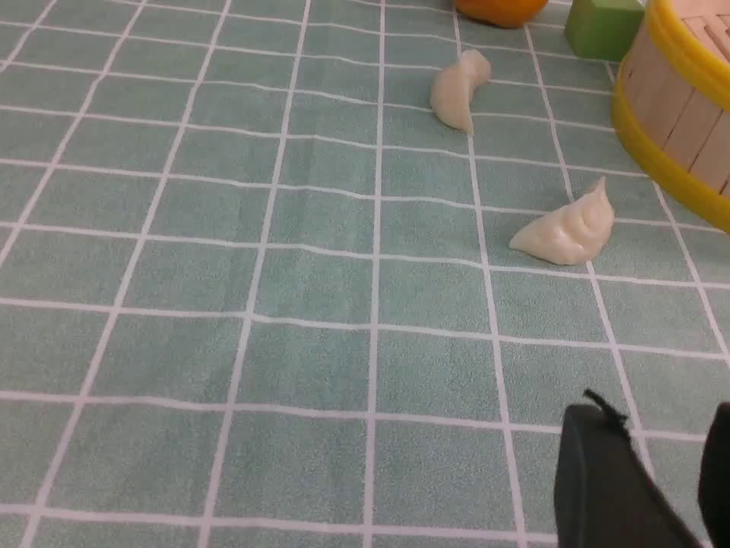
Question: What's the depth to the spot at pixel (468, 108), in millimeters?
Answer: 359

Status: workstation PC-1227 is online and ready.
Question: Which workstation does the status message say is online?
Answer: The workstation online is PC-1227.

Question: Between the green block near (601, 27) and the white dumplings near (459, 88), which is nearer the lens?
Answer: white dumplings

Question: What's the 3D distance the green block near (601, 27) to the white dumplings near (459, 88), in millimeters?
Answer: 123

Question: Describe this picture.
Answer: A dark gripper is over a checked cloth with two dumpling-like pieces on it, and a round container, a green block and an orange object are partly visible at the top.

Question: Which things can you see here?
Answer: There are two pale dumpling-shaped items, part of a round steamer-like container with a yellow rim, a green block, an orange object and dark gripper fingers.

Question: From where the camera stands, is the spot at pixel (294, 166) or the spot at pixel (350, 88) closer?
Answer: spot at pixel (294, 166)

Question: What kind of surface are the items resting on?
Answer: A green cloth with white grid lines

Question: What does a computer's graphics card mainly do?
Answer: It produces the images that are shown on the screen.

